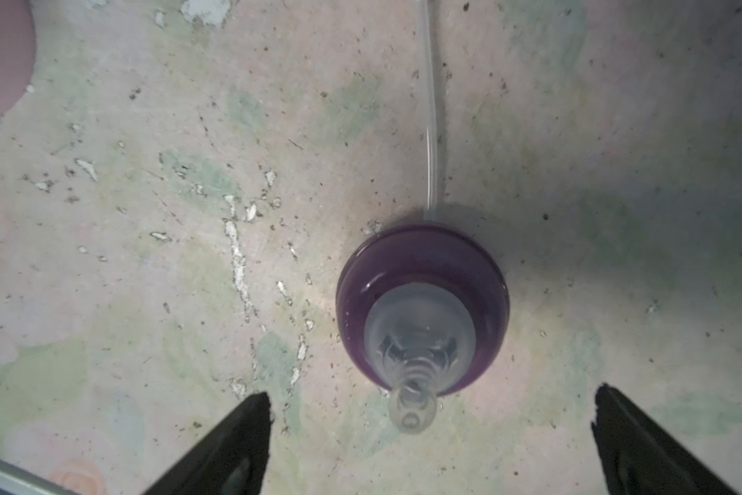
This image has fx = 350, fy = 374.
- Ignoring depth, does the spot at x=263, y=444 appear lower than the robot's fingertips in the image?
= yes
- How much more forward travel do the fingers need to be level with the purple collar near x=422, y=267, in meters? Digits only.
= 0.037
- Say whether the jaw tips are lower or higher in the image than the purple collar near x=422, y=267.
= lower
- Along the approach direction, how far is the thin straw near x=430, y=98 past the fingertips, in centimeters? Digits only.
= 7.6
